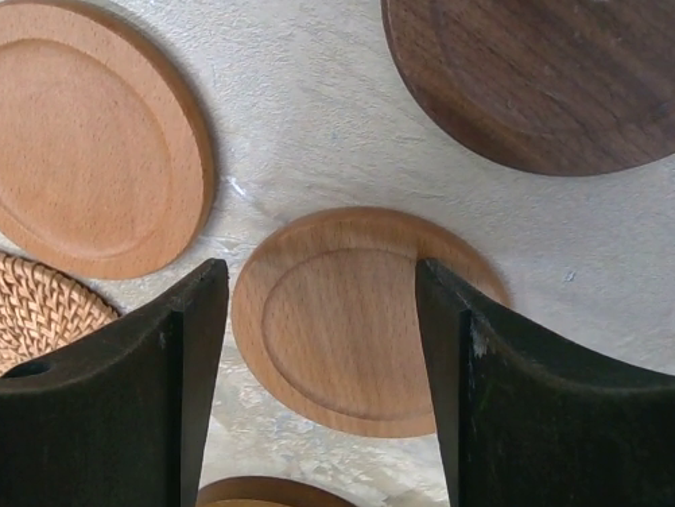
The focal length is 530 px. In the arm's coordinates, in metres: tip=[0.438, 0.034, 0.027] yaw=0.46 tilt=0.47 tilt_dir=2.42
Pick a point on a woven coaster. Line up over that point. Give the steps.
Woven coaster: at (0, 309)
Where the gripper would land: (328, 251)
Offset right in the image ≈ -0.127 m
Offset up in the image ≈ -0.040 m
Image right, in the arm's axes = (cos(yaw), sin(yaw)) = (cos(0.46), sin(0.46)) = (0.896, 0.444)
Image up, in the arm's axes = (-sin(yaw), cos(yaw)) = (-0.444, 0.896)
Move = offset right · image right + offset up · image up = -0.127 · (0.896, 0.444) + (-0.040) · (-0.444, 0.896) = (-0.096, -0.092) m
Goal = tip + move = (0.438, 0.034) + (-0.096, -0.092) = (0.342, -0.058) m
Distance to move = √((-0.096)² + (-0.092)²) = 0.133 m
Lined up before the move (within 0.02 m)? 0.133 ≥ 0.02, so no
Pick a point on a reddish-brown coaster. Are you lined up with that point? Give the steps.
Reddish-brown coaster: at (76, 138)
Where the gripper would land: (328, 251)
Offset right in the image ≈ -0.076 m
Offset up in the image ≈ 0.032 m
Image right, in the arm's axes = (cos(yaw), sin(yaw)) = (cos(0.46), sin(0.46)) = (0.896, 0.444)
Image up, in the arm's axes = (-sin(yaw), cos(yaw)) = (-0.444, 0.896)
Move = offset right · image right + offset up · image up = -0.076 · (0.896, 0.444) + 0.032 · (-0.444, 0.896) = (-0.082, -0.005) m
Goal = tip + move = (0.438, 0.034) + (-0.082, -0.005) = (0.356, 0.029) m
Distance to move = √((-0.082)² + (-0.005)²) = 0.082 m
Lined up (within 0.02 m)? 0.082 ≥ 0.02, so no
